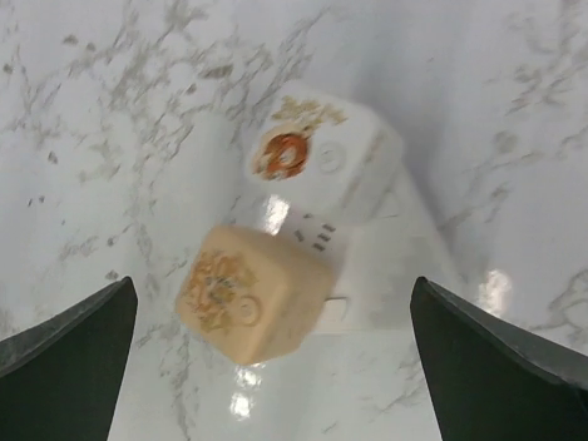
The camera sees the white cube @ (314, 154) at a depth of 230mm.
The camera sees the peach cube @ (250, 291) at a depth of 238mm.
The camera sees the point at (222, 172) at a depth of 340mm.
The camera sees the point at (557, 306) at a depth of 290mm.
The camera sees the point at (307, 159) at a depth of 231mm.
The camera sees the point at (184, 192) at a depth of 348mm.
